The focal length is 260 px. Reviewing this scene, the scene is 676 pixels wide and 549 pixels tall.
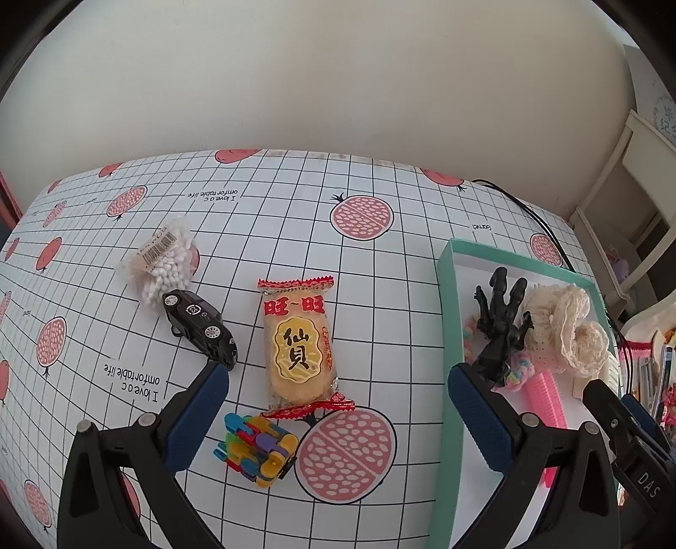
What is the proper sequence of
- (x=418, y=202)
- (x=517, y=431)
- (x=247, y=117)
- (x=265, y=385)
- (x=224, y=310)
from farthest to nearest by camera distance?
(x=247, y=117) > (x=418, y=202) > (x=224, y=310) > (x=265, y=385) > (x=517, y=431)

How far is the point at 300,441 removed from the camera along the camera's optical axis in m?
0.14

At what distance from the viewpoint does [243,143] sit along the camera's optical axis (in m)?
0.38

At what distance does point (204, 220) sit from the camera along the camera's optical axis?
240 millimetres

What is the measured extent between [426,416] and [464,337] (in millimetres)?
67

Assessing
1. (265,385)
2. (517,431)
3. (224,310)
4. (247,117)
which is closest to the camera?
(517,431)

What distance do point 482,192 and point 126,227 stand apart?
47.2 centimetres

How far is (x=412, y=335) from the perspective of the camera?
0.19 meters

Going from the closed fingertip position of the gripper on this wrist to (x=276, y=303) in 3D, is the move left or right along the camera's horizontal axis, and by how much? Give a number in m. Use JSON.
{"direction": "left", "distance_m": 0.040}

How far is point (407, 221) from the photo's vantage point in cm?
25.7

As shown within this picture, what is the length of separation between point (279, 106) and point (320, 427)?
421 mm

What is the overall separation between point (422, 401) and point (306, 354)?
0.289 feet

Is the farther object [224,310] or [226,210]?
[226,210]

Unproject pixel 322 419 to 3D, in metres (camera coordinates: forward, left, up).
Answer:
(0.154, 0.009, -0.083)

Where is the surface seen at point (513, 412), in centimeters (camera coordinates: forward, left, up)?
(6.5, -5.9, -4.1)

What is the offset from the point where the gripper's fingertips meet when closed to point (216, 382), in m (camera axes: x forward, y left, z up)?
(-0.038, 0.048, -0.002)

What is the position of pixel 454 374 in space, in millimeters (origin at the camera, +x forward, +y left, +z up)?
(98, -50, -35)

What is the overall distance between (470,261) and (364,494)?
210 millimetres

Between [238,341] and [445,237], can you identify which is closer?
[238,341]

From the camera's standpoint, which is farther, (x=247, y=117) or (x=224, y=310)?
(x=247, y=117)

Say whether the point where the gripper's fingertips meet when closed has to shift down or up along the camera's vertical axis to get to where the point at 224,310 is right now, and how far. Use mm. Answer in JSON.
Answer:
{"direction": "up", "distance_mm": 20}

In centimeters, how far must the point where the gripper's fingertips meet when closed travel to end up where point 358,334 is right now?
5.9

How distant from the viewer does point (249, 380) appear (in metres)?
0.16

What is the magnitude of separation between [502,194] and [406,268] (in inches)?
9.70

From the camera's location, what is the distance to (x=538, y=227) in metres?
0.29

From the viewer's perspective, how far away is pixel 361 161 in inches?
12.19

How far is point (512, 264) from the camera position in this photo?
214mm
